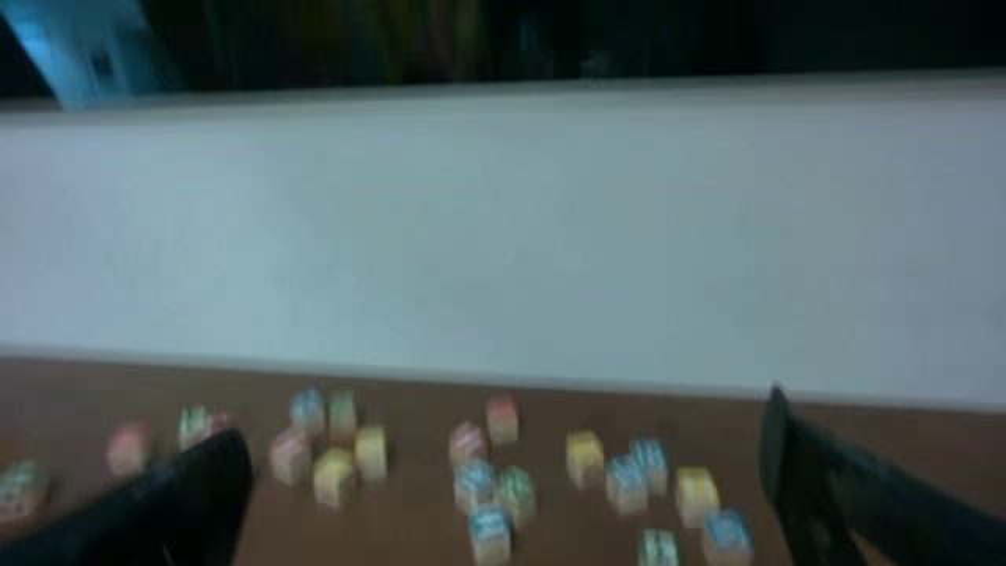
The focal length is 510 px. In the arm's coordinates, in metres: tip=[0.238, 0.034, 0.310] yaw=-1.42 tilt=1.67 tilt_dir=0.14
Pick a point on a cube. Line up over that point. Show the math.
Cube: pixel (488, 524)
Where the gripper would land: below the picture
Gap right in the picture ≈ -0.023 m
Gap up in the picture ≈ 0.262 m
Picture right, in the arm's axes = (cos(yaw), sin(yaw)) = (cos(-1.42), sin(-1.42)) = (0.150, -0.989)
Picture up, in the arm's axes = (-sin(yaw), cos(yaw)) = (0.989, 0.150)
Move = gap right × picture right + gap up × picture up = -0.023 × (0.150, -0.989) + 0.262 × (0.989, 0.150) = (0.256, 0.062) m
Target = tip + move = (0.238, 0.034) + (0.256, 0.062) = (0.494, 0.096) m
Distance to move = √(0.256² + 0.062²) = 0.263 m
Lined up before moving (within 0.02 m)? 0.263 ≥ 0.02, so no
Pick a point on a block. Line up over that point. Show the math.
Block: pixel (697, 496)
Where the gripper would land: below the picture
Gap right in the picture ≈ 0.166 m
Gap up in the picture ≈ 0.294 m
Picture right, in the arm's axes = (cos(yaw), sin(yaw)) = (cos(-1.42), sin(-1.42)) = (0.150, -0.989)
Picture up, in the arm's axes = (-sin(yaw), cos(yaw)) = (0.989, 0.150)
Move = gap right × picture right + gap up × picture up = 0.166 × (0.150, -0.989) + 0.294 × (0.989, 0.150) = (0.316, -0.120) m
Target = tip + move = (0.238, 0.034) + (0.316, -0.120) = (0.554, -0.086) m
Distance to move = √(0.316² + (-0.120)²) = 0.338 m
Lined up before moving (within 0.02 m)? 0.338 ≥ 0.02, so no
